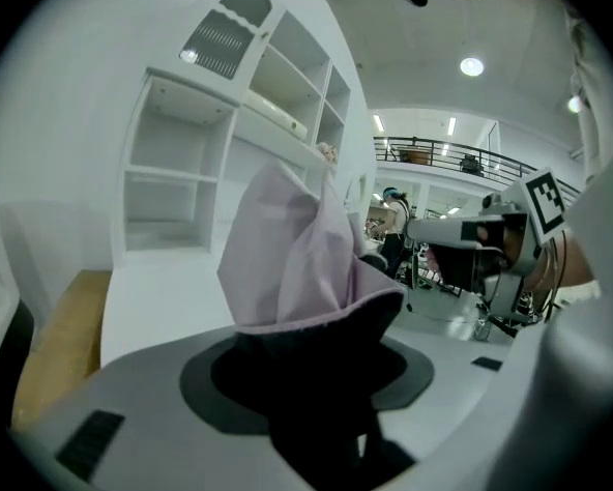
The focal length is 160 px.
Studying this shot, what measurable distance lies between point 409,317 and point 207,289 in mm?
2081

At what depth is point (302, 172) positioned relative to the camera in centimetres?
101.8

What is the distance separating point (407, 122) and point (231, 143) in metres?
5.109

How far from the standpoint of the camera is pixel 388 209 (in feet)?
5.247

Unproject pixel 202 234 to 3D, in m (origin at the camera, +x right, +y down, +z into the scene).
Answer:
(-0.369, -0.038, 0.494)

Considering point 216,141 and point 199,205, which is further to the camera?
point 199,205

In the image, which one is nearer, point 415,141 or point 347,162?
point 347,162

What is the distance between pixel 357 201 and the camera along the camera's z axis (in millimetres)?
1889

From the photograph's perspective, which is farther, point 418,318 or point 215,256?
point 418,318

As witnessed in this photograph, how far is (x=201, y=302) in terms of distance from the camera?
260 mm

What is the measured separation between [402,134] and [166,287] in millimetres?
5482

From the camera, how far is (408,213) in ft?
5.175

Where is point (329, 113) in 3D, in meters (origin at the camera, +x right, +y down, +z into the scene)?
(0.133, -0.748, 0.721)

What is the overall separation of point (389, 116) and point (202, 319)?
5.649m

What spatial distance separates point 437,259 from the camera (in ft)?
0.551

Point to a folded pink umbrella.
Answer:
[294,256]

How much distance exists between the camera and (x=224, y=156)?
0.394m

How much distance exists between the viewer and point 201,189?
0.498 m
